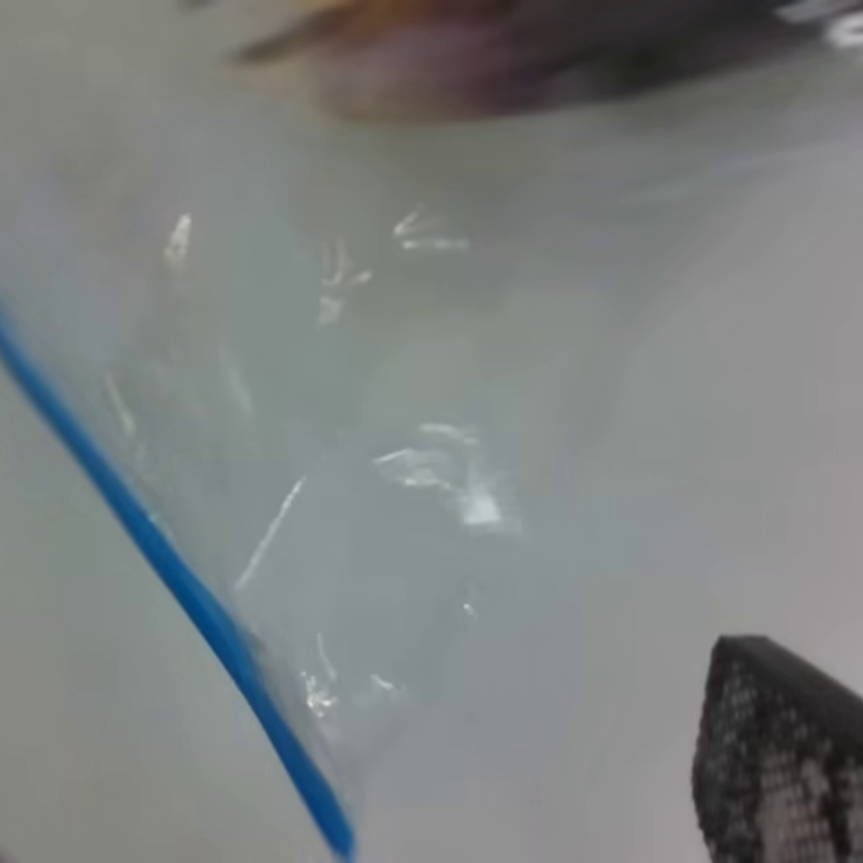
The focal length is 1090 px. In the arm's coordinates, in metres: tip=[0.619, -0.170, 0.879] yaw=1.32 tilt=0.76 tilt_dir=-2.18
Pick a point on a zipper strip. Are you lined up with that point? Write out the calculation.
Zipper strip: at (78, 452)
Where the gripper would land if lowered vertically: (756, 499)
Error right in the image ≈ -0.215 m
Error up in the image ≈ -0.015 m (measured in the arm's xy plane; from this camera angle, the point appears above the landing spot)
Image right, in the arm's axes = (cos(yaw), sin(yaw)) = (cos(1.32), sin(1.32)) = (0.248, 0.969)
Image up, in the arm's axes = (-sin(yaw), cos(yaw)) = (-0.969, 0.248)
Move = error right × image right + error up × image up = -0.215 × (0.248, 0.969) + (-0.015) × (-0.969, 0.248) = (-0.039, -0.212) m
Goal = tip + move = (0.619, -0.170) + (-0.039, -0.212) = (0.580, -0.382) m
Length of the move = √((-0.039)² + (-0.212)²) = 0.216 m
Lined up (within 0.02 m)? 0.216 ≥ 0.02, so no
